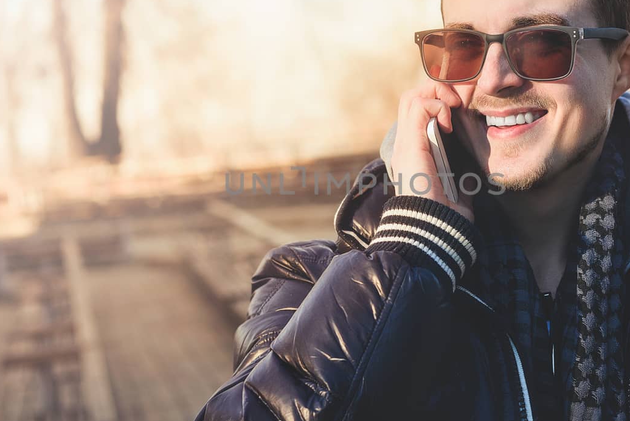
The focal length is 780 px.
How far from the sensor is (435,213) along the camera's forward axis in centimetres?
101

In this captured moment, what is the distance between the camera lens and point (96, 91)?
18677mm

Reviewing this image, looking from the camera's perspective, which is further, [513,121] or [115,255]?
[115,255]

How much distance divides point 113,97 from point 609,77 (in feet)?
44.3

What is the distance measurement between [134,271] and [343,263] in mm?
9442

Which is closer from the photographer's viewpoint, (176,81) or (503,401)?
(503,401)

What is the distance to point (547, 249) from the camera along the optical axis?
124 cm

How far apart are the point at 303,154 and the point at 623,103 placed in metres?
13.3

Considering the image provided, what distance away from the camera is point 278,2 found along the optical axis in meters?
23.3

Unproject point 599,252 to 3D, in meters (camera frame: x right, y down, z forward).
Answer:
(0.43, 0.06, 1.16)

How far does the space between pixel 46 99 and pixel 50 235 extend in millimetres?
13013

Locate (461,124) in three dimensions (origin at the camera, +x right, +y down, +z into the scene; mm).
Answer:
(226, -133, 1200)

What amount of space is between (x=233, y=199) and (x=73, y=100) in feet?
13.5

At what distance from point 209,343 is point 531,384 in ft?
17.9

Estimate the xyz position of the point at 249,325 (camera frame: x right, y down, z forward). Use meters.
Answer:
(-0.10, 0.17, 1.17)

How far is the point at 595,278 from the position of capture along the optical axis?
114cm

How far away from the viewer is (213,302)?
745 centimetres

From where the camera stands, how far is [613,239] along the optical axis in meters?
1.17

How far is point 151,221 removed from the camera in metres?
12.6

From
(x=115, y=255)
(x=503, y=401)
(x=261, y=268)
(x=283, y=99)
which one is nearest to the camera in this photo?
(x=503, y=401)

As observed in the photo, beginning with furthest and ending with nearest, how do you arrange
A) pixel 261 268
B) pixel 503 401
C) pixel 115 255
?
pixel 115 255
pixel 261 268
pixel 503 401

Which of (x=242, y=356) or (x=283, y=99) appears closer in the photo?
(x=242, y=356)

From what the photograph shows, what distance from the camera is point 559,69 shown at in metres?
1.10
